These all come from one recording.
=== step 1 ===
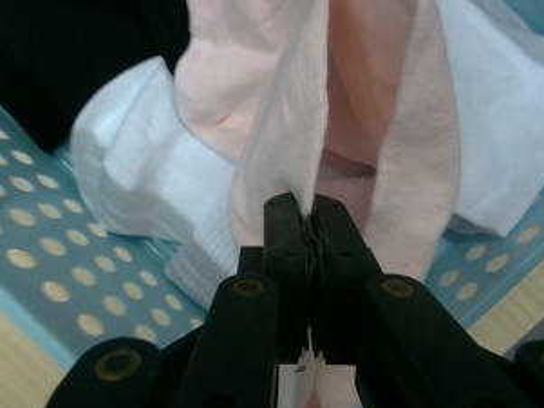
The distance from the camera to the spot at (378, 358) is 69 mm.
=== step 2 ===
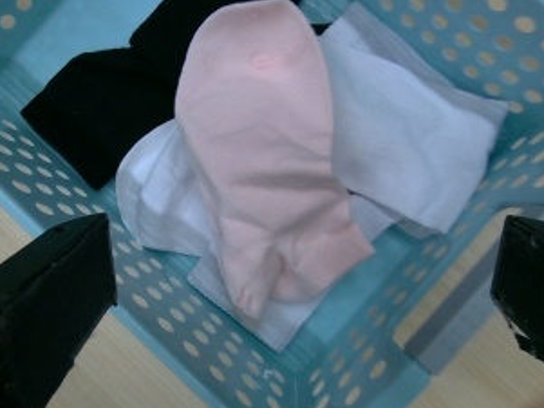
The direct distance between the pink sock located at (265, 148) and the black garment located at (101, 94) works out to 121 mm.
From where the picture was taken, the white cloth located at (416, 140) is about 208 mm away.
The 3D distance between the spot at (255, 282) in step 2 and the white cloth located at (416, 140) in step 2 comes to 112 mm.
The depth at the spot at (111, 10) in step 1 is 167 mm.
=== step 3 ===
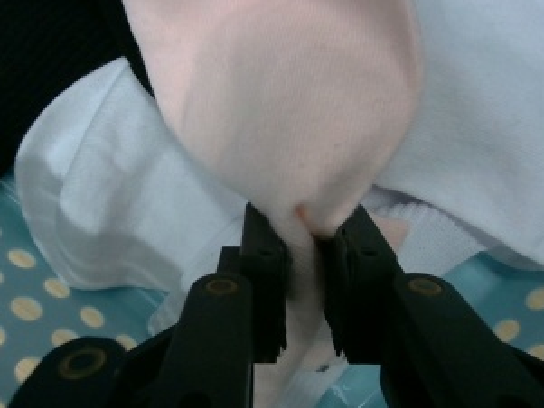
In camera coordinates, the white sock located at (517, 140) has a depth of 115 mm.
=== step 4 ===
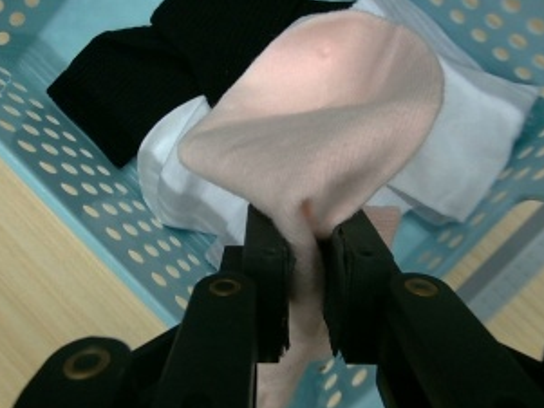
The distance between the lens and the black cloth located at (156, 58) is 233 mm.
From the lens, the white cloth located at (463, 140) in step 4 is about 204 mm away.
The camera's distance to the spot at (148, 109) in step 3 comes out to 130 mm.
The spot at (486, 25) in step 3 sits 114 mm from the camera.
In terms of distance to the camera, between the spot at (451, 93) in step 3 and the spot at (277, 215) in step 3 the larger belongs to the spot at (451, 93) in step 3.
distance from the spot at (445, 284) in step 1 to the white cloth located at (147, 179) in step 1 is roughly 134 mm
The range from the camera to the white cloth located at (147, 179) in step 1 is 173 mm.
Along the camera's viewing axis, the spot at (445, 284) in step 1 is 161 mm out.
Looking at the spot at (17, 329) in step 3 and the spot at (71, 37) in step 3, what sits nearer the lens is the spot at (17, 329) in step 3.
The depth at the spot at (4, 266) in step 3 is 119 mm.
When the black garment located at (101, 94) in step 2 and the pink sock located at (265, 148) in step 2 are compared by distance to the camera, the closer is the pink sock.
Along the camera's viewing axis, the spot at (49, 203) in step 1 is 155 mm out.
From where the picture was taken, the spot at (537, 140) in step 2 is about 195 mm away.
